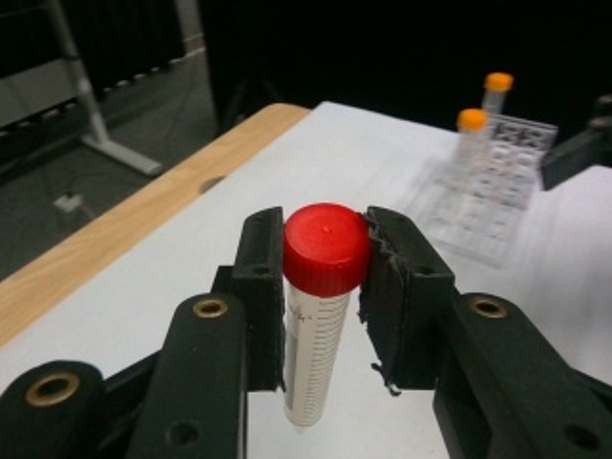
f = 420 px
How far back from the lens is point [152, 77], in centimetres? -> Around 234.8 cm.
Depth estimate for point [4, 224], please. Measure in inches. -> Approximately 54.1 in.
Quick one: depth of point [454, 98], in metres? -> I'd say 1.030 m.
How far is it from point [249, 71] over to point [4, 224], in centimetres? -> I get 101.9 cm.
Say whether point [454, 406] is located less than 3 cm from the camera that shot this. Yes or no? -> No.
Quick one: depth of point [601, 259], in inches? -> Estimated at 15.9 in.
